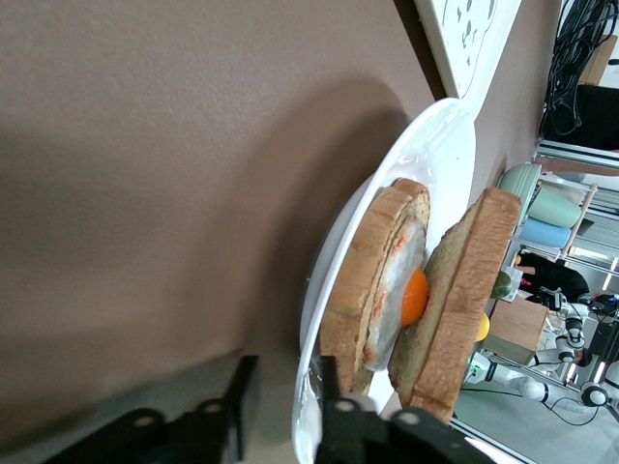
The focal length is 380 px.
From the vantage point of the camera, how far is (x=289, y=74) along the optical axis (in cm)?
13.0

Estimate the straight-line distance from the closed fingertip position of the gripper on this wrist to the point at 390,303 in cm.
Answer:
6.1

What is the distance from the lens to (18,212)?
75mm

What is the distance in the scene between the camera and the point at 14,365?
0.276ft

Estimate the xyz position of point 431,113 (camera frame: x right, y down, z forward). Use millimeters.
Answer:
(53, -55, 167)

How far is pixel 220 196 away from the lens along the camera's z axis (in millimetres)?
121

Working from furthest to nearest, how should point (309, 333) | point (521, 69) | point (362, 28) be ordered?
1. point (521, 69)
2. point (362, 28)
3. point (309, 333)

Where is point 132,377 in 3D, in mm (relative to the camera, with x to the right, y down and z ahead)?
(-55, 43, 113)

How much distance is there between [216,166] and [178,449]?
0.077 meters

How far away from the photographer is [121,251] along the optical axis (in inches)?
3.84

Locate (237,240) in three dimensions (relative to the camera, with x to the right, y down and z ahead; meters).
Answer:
(-0.027, 0.001, 0.134)

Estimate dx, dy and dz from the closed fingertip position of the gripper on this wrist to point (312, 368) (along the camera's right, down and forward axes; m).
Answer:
(0.010, -0.003, 0.003)

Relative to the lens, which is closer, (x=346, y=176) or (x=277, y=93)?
(x=277, y=93)

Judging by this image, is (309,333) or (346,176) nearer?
(309,333)

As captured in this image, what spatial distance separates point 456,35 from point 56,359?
276 millimetres

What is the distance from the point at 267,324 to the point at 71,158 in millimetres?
109

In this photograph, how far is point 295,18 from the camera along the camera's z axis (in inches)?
4.88

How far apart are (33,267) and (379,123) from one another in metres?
0.168

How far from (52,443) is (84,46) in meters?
0.099

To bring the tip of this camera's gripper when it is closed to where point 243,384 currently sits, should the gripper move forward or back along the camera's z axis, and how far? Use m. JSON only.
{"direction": "back", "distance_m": 0.028}

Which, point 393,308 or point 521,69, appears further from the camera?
point 521,69

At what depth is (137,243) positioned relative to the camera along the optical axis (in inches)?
3.97

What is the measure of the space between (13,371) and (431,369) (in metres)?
0.146

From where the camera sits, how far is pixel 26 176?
0.245 ft

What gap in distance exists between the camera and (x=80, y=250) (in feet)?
0.290

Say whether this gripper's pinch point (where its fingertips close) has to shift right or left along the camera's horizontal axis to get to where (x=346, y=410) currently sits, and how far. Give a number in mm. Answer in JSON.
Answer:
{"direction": "right", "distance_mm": 21}

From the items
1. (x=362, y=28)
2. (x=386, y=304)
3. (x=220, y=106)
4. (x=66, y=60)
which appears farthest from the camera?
(x=386, y=304)
